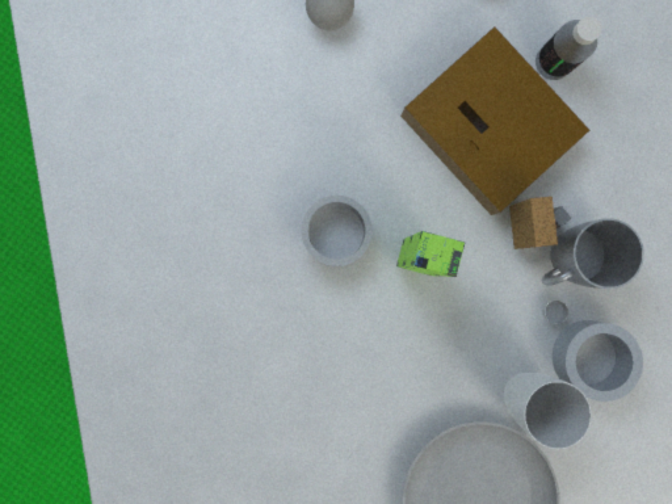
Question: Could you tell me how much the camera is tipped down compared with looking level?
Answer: ~88°.

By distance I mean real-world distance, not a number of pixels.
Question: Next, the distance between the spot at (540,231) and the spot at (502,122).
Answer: ~6.2 inches.

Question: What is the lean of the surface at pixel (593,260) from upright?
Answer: ~90°.

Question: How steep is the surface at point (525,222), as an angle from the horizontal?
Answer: ~90°.

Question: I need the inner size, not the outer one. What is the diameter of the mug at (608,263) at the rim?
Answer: ~3.3 inches.

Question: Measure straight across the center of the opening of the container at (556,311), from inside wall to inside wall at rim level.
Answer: ~1.2 inches.

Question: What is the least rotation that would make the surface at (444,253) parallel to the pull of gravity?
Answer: ~90°.

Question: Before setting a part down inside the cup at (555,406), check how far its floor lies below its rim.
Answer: ~4.4 inches.

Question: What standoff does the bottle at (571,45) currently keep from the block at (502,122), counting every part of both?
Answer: ~1.0 inches.

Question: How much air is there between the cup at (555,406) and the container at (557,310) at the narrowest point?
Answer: ~2.8 inches.

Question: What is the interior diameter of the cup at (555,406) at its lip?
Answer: ~3.1 inches.

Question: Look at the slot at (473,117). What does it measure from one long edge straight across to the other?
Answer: ~0.6 inches.

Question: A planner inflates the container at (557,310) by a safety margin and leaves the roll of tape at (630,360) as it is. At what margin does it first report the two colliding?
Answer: ~0.5 inches.

